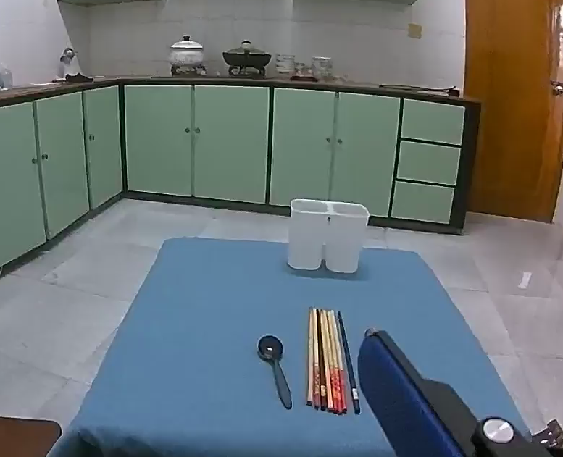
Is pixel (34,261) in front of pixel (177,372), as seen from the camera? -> no
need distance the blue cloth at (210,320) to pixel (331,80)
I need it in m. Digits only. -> 2.11
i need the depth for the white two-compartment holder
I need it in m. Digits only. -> 0.87
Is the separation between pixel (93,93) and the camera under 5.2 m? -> yes
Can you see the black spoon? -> yes
